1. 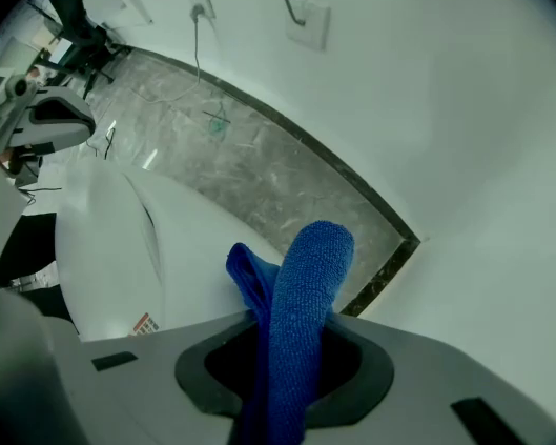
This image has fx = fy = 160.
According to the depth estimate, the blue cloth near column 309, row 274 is 8 centimeters from the camera.
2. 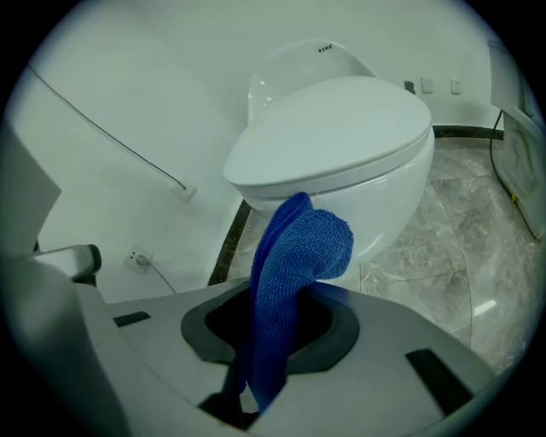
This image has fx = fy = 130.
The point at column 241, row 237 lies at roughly 75 centimeters from the camera.
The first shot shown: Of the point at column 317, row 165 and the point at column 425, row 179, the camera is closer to the point at column 425, row 179.
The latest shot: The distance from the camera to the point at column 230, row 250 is 68 centimeters.
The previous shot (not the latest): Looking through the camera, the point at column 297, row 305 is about 8 centimeters away.
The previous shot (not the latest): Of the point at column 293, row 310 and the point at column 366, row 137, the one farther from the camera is the point at column 366, row 137.
